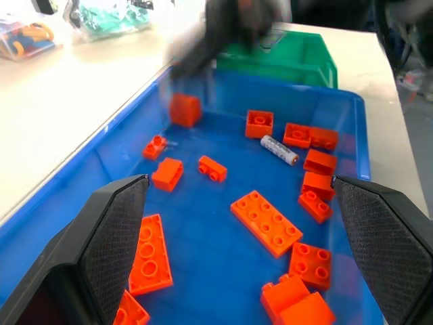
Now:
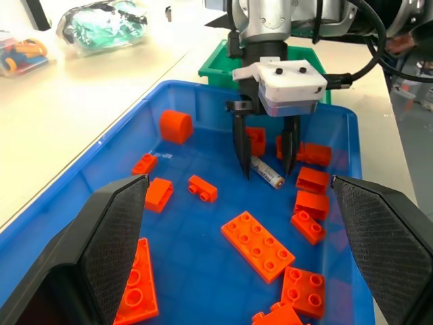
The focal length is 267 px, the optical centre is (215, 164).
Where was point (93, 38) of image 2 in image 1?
[100, 23]
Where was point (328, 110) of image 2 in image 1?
[335, 94]
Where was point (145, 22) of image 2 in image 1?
[151, 7]
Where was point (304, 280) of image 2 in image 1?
[311, 255]
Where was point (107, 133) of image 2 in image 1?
[119, 115]
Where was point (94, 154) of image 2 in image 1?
[107, 134]
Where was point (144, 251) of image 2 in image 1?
[157, 226]
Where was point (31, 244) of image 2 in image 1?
[51, 216]
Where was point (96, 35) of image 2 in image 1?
[103, 20]
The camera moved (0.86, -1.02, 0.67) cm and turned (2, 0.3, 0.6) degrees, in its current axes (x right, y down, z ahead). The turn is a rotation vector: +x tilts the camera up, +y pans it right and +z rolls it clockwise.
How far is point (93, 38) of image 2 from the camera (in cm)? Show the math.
Match in image 1: (100, 23)
Lens distortion: small
With the camera's turn undone = (100, 23) rotated by (-2, -0.3, -0.6) degrees = (99, 36)
Shift in x = 99 - 93 = 6 px, too small to triangulate
Depth by eye ~ 54.6 cm
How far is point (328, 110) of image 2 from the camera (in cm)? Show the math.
Match in image 1: (335, 94)
Lens distortion: small
With the camera's turn undone = (335, 94) rotated by (-2, -0.3, -0.6) degrees = (332, 103)
Shift in y = 103 - 110 = -7 px, too small to triangulate
Depth by eye ~ 29.3 cm
